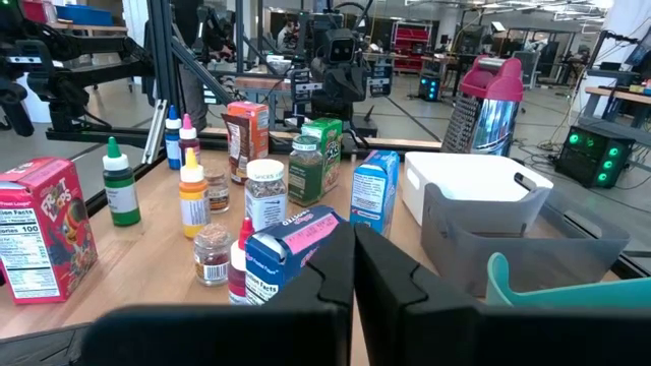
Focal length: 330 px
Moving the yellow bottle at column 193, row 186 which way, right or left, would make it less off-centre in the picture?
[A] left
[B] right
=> B
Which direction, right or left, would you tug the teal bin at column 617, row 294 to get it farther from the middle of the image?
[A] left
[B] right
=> B
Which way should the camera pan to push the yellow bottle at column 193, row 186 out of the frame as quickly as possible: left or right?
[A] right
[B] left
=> A
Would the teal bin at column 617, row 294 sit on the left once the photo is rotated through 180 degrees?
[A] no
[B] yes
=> B
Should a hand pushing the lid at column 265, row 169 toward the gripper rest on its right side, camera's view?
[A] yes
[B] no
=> B
